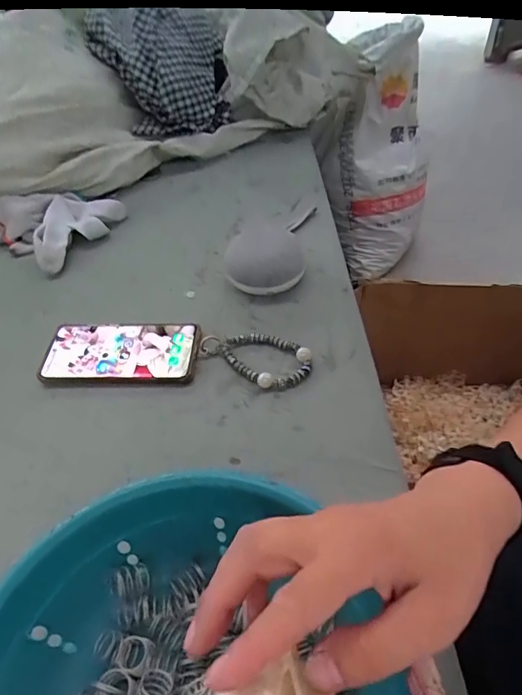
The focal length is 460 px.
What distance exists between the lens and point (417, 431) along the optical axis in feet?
3.412

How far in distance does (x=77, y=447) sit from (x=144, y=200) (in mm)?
403

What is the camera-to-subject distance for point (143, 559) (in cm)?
34.0

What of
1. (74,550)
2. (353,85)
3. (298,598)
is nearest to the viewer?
(298,598)

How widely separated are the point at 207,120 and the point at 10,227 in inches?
14.32

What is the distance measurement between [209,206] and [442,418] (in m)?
0.685

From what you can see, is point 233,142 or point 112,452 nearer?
point 112,452

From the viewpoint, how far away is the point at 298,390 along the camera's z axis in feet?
1.536

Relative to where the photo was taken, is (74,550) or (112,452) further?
(112,452)

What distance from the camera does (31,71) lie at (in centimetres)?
71.8

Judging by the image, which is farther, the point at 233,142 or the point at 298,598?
the point at 233,142

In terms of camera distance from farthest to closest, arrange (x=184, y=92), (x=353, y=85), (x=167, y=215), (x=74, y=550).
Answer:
(x=353, y=85) > (x=184, y=92) > (x=167, y=215) > (x=74, y=550)

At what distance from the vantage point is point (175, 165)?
2.574 ft

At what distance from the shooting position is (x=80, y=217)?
0.667 metres

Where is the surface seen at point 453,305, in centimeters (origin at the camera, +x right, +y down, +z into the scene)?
(40.8, -8.9, 98.5)

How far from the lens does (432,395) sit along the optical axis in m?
1.132

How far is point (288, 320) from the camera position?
52.2cm

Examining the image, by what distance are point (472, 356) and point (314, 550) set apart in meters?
1.046

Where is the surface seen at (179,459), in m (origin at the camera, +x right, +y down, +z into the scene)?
(-0.075, 0.103, 0.425)

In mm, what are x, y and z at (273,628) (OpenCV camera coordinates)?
(5, 108, 177)

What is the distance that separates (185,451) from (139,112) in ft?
2.002

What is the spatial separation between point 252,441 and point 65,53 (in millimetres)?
687

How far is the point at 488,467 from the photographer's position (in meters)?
0.262
